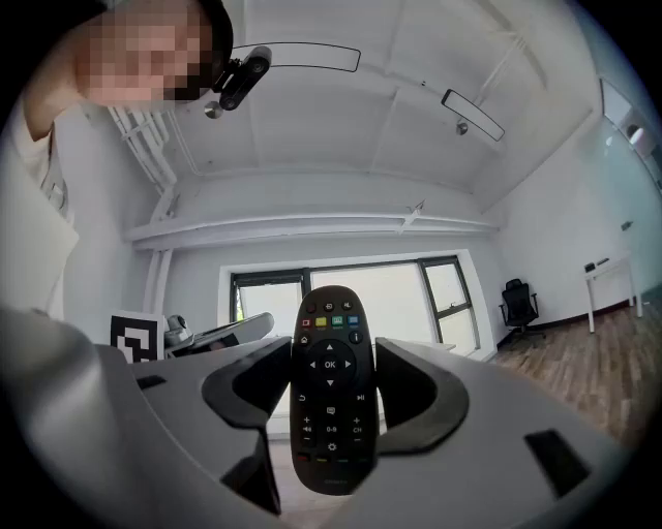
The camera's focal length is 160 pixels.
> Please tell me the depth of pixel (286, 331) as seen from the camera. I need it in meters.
The depth is 1.779 meters.
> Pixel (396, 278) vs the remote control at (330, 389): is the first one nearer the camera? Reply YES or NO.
NO
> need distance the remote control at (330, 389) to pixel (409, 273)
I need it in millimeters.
About 2342 millimeters, straight-line.
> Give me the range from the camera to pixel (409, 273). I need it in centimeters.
Maybe 213.7 centimeters.
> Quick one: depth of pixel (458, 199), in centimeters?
It's about 234.7 centimeters away.
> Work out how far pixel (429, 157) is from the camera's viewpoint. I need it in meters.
The camera is 2.024 meters from pixel (429, 157).
